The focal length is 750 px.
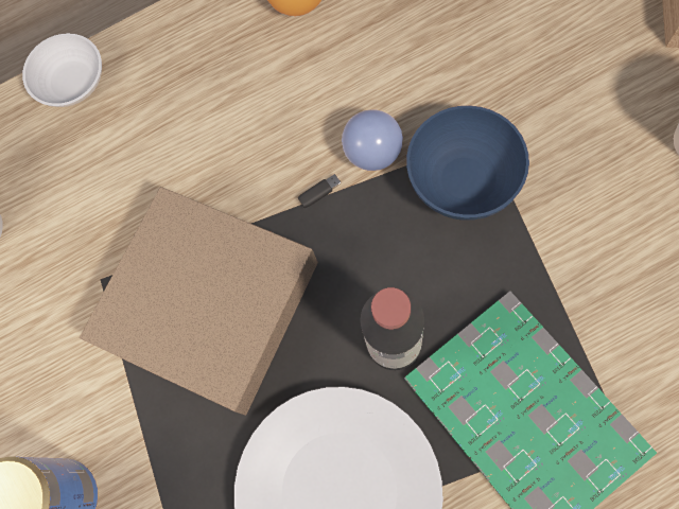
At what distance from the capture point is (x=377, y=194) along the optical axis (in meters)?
0.781

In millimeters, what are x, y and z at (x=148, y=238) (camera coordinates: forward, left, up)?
(735, 189, 16)

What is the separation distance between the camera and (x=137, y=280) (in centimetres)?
72.4

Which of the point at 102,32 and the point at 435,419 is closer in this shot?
the point at 435,419

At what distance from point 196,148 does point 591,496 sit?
0.527 m

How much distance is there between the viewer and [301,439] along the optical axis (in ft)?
2.336

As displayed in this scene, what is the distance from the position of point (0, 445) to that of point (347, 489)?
1.143 ft

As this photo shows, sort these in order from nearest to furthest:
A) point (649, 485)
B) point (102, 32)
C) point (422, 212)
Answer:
point (649, 485) → point (422, 212) → point (102, 32)

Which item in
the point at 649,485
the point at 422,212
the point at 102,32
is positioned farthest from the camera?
the point at 102,32

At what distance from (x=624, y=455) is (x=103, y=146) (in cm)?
61.9

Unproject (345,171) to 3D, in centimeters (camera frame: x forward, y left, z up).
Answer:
(79.2, -0.6, 8.8)

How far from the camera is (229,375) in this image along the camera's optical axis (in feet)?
2.265

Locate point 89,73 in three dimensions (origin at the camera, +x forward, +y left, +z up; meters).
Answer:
(0.848, 0.284, 0.205)

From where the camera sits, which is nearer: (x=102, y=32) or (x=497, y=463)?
(x=497, y=463)

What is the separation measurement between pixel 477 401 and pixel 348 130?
292 mm

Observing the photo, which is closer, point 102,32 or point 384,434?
point 384,434

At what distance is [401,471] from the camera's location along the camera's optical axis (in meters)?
0.695

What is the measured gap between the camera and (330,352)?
2.425 feet

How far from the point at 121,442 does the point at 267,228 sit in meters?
0.258

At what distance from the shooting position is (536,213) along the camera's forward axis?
2.498 ft

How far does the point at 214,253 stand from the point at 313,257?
0.316 feet

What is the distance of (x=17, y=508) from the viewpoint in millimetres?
615

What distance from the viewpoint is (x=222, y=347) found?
0.698m
